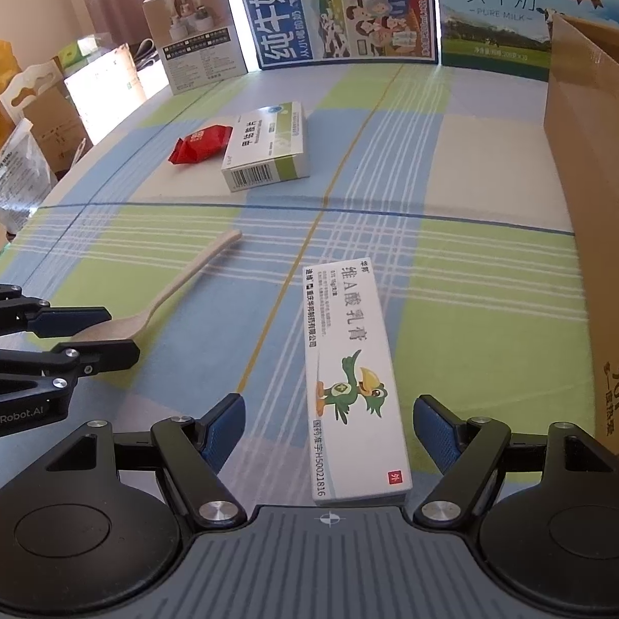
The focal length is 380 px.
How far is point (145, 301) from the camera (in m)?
0.25
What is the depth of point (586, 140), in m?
0.19
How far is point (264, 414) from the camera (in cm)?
18.6
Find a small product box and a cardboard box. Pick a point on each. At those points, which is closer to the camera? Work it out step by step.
Small product box: at (359, 459), depth ≈ 14.0 cm
Cardboard box: at (191, 22), depth ≈ 42.7 cm
Compare the depths: 14.0 < 42.7
Answer: small product box
